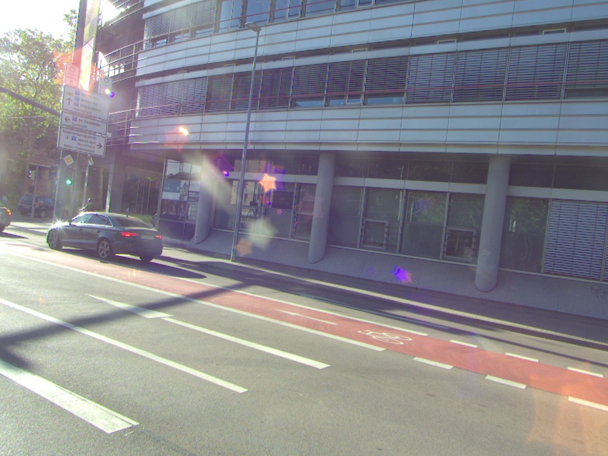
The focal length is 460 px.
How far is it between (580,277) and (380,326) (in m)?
7.61

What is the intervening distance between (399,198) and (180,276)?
26.1 ft

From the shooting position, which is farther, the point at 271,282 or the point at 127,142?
the point at 127,142

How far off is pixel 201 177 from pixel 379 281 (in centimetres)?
1142

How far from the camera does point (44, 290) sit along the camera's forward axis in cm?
821

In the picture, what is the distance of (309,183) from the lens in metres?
17.8

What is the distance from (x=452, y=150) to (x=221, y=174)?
10.3 m

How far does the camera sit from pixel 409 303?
487 inches

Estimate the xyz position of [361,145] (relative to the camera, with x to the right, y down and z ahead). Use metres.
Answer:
(1.95, -2.67, 15.62)

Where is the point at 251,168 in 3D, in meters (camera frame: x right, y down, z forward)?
(-2.21, -2.45, 19.78)

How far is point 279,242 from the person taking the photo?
60.2 ft

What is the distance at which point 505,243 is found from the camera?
14222 millimetres

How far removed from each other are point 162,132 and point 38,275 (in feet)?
41.5

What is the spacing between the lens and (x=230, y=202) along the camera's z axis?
71.3 feet

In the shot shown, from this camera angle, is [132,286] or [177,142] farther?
[177,142]

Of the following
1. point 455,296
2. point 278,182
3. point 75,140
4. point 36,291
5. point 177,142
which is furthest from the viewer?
point 75,140

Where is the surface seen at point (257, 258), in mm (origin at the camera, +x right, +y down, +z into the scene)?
(-1814, 1160, 18088)

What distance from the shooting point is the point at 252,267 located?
652 inches

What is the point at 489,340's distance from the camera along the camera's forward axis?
360 inches

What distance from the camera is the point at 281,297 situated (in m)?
11.3

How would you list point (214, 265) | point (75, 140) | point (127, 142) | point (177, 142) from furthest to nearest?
point (127, 142)
point (75, 140)
point (177, 142)
point (214, 265)

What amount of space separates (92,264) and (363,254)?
28.4 feet

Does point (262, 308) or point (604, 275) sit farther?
point (604, 275)
